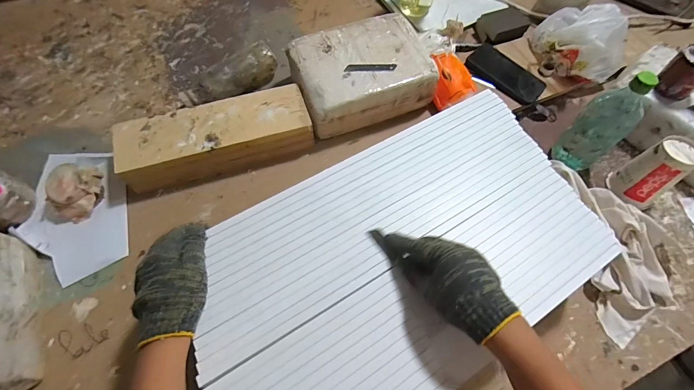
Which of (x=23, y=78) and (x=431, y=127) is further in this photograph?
(x=23, y=78)

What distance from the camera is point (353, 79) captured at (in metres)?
0.63

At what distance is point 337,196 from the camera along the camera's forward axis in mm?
478

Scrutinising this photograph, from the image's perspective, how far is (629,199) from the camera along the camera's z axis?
1.954 ft

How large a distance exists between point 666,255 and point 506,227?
1.187 ft

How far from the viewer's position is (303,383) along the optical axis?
36.7 centimetres

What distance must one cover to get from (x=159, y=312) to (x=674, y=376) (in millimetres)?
1577

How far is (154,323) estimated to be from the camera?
1.155 feet

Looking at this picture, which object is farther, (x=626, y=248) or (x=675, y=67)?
(x=675, y=67)

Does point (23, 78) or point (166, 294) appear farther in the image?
point (23, 78)

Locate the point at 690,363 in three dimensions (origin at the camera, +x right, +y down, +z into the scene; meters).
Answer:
(1.240, 0.609, 1.174)

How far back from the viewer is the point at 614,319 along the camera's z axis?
1.670 feet

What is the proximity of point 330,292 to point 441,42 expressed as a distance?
0.62 metres

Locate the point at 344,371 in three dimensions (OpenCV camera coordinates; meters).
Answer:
(-0.003, 0.200, 0.375)

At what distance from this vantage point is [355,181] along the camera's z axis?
0.48 metres

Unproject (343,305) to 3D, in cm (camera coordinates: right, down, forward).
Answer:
(-0.5, 13.6, 40.8)

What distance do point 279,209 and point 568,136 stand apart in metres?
0.54

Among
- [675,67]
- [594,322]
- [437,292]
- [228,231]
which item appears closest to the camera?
[437,292]

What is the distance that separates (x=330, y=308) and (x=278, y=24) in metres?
0.71

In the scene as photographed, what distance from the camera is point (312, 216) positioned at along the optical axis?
18.40 inches

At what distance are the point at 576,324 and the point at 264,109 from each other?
63.8 cm

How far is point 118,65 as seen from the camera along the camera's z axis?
0.75 metres

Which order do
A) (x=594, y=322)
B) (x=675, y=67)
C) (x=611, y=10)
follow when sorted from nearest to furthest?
(x=594, y=322) → (x=675, y=67) → (x=611, y=10)
